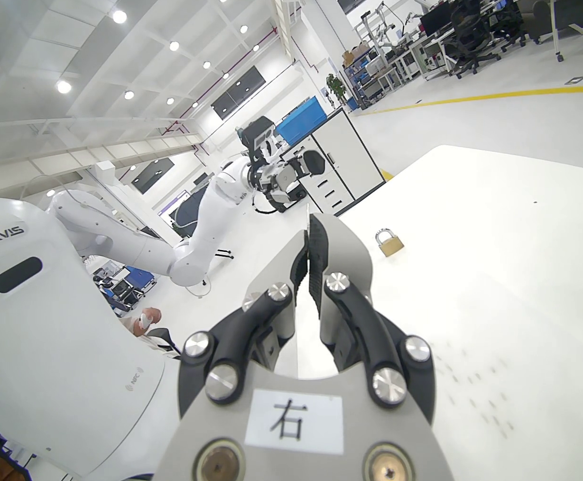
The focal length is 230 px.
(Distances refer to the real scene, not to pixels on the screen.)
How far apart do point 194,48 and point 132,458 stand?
6421 millimetres

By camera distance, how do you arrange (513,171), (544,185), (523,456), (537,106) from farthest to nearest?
(537,106) > (513,171) > (544,185) > (523,456)

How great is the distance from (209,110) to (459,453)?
298.12 inches

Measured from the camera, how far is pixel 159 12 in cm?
321.6

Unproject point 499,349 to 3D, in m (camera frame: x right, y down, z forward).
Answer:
(0.239, 0.126, 0.244)

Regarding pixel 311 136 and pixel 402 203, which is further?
pixel 311 136

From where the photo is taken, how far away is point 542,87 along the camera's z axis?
5.640 ft

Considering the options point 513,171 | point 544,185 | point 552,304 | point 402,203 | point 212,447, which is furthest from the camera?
point 402,203

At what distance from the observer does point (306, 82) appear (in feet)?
19.866

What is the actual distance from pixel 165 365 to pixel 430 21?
5.494 m

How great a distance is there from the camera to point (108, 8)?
2.501 meters

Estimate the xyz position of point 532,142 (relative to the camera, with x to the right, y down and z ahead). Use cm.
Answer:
(168.9, -68.0, 139.6)

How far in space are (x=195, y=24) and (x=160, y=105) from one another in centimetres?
235.5

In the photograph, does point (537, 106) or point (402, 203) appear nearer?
point (402, 203)

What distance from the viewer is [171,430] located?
373 millimetres

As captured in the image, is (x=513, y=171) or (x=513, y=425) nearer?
(x=513, y=425)

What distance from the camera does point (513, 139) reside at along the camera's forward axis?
60.55 inches

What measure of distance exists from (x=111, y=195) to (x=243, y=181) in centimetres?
611.3

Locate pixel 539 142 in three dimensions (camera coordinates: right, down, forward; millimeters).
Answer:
(1691, -664, 1354)

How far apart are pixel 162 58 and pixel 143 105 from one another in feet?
4.711

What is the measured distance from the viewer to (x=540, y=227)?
30.1cm

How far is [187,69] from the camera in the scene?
5.059m

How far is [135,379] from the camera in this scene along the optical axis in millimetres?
377
